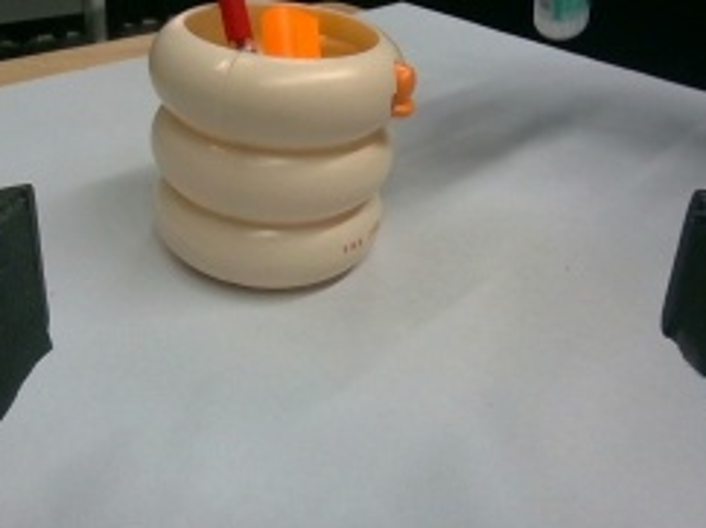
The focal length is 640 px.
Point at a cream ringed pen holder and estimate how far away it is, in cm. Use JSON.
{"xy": [269, 123], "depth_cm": 22.4}
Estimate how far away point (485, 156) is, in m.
0.40
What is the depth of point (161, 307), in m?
0.25
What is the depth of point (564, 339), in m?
0.26
